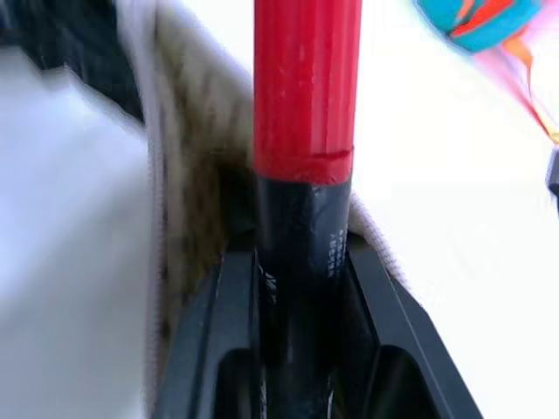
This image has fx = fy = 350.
So how far away from us is the red marker at pixel (306, 87) in this picture in meters? Reply in plain English.
Answer:
Measured from the camera, the red marker at pixel (306, 87) is 0.059 meters away.
depth of the spot at pixel (208, 284)
In meters, please. Reply in plain English.
Answer:
The distance between the lens and the spot at pixel (208, 284) is 0.066 meters.
What's the distance from my viewpoint to the spot at pixel (71, 224) in meters? Reply in plain English.
Answer:
The spot at pixel (71, 224) has a depth from the camera of 0.167 meters.
Give me the depth of the spot at pixel (231, 248). In meters, please. Reply in plain English.
Answer:
The spot at pixel (231, 248) appears at a camera distance of 0.076 meters.
Not the pixel distance, the real one: how far is the spot at pixel (231, 248) from the spot at pixel (330, 205) in meters? Reply in plain English.
Answer:
A string stretched from the spot at pixel (231, 248) to the spot at pixel (330, 205) would measure 0.025 meters.
